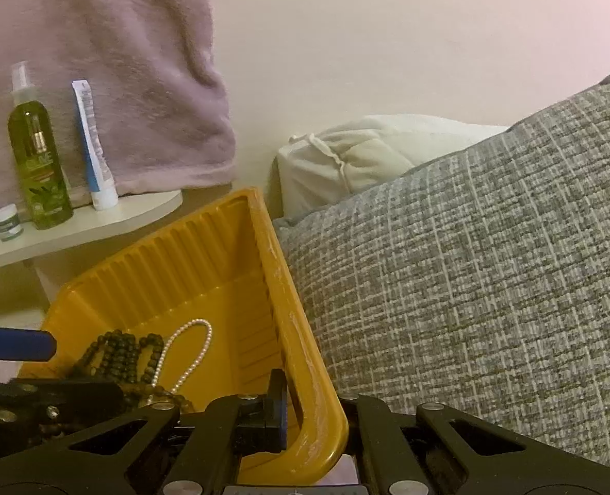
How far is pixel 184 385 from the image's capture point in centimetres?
24.2

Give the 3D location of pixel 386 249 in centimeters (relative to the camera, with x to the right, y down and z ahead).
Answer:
(5.5, 0.1, 25.3)

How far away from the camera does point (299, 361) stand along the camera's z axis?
11.7 centimetres

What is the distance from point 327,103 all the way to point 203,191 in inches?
7.22

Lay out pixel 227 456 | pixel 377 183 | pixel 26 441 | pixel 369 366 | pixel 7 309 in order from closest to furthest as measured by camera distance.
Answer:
pixel 227 456 → pixel 26 441 → pixel 369 366 → pixel 377 183 → pixel 7 309

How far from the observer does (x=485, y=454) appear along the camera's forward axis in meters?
0.066

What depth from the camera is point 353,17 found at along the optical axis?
0.410 meters

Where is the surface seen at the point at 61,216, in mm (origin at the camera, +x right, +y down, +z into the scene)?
(-252, -39, 342)

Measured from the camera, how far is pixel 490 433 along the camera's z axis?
6.8cm

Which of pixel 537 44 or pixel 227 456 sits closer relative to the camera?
pixel 227 456

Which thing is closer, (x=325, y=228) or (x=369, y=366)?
(x=369, y=366)

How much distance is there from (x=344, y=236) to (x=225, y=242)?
0.097 metres

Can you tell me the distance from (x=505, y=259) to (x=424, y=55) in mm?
368

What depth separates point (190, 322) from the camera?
0.971 feet

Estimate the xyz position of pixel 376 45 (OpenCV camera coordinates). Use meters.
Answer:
(0.090, -0.257, 0.432)

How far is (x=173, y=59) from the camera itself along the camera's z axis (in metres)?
0.345

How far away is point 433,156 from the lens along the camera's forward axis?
0.335m

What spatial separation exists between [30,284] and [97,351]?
9.82 inches

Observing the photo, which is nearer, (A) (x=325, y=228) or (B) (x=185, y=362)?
(B) (x=185, y=362)

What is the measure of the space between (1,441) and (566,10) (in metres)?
0.807

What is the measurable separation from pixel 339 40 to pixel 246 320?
34.8cm

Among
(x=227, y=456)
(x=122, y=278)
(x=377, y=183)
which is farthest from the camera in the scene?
(x=377, y=183)

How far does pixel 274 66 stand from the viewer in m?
0.417
